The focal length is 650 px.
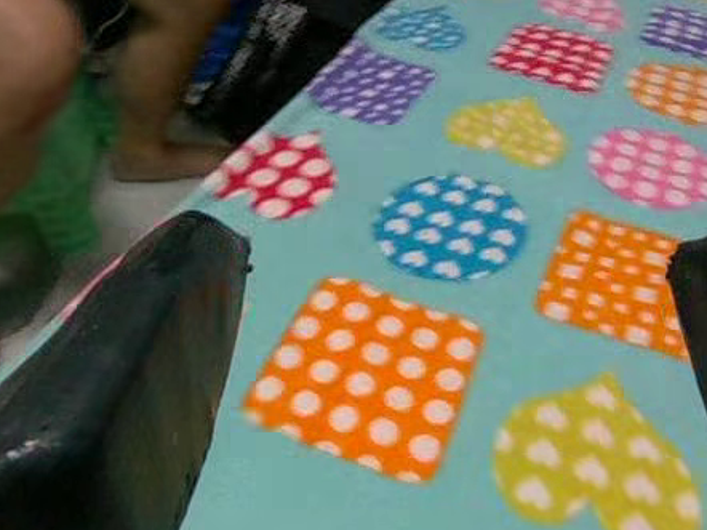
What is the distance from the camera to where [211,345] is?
0.09 metres

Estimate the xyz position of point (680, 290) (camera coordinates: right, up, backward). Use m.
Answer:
(0.051, -0.004, -0.098)

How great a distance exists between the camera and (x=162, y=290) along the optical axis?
7.4 cm

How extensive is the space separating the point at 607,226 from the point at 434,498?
0.30m

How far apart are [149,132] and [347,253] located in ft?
2.27

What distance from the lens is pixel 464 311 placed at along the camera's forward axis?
502mm

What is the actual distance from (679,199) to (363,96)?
34.2 centimetres

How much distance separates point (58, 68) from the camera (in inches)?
27.19

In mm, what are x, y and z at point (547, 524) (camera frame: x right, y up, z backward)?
(114, -152, -385)

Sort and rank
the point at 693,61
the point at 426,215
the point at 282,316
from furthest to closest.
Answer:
the point at 693,61
the point at 426,215
the point at 282,316

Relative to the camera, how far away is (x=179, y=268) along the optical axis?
7.9cm

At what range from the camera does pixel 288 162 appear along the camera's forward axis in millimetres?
628

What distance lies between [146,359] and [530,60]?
785 millimetres

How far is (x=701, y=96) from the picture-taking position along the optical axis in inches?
28.44

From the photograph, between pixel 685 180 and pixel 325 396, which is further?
pixel 685 180

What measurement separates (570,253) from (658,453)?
186 mm

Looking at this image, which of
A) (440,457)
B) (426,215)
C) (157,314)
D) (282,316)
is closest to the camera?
(157,314)

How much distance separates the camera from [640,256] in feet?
1.78

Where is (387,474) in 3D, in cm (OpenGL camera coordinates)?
(2.2, -12.8, -40.9)

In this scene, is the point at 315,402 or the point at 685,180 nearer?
the point at 315,402

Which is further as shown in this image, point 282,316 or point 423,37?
point 423,37

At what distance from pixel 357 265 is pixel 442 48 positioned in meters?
0.38

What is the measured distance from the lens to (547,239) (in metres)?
0.56
